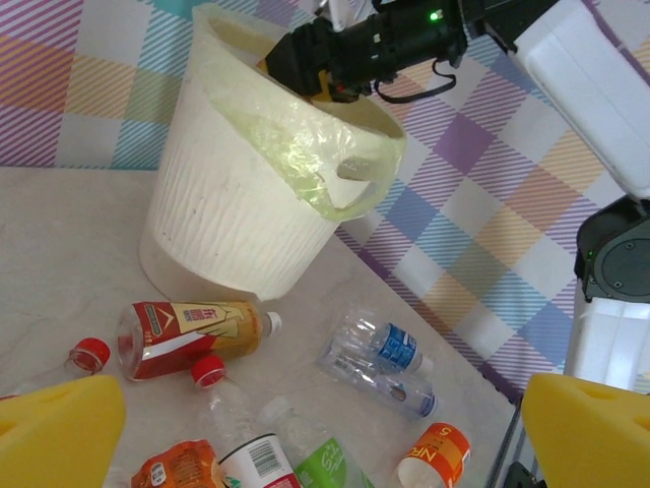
Is the pale-yellow bin at column 223, row 203 located left or right of the gripper in the camera view?
[A] left [B] right
[A] left
Assuming the gripper does not move, does the green translucent liner at column 305, row 163 need to slide leftward to line up with it?
[A] No [B] Yes
[A] No
